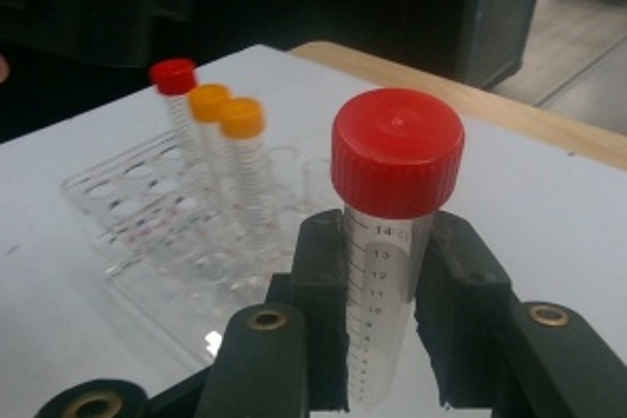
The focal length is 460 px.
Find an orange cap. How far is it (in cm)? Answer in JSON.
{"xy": [241, 115], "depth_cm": 20.2}
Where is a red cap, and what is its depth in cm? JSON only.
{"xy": [172, 72], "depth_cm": 22.1}
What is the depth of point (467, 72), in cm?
158.5
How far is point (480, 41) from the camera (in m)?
1.569
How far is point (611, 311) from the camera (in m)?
0.275
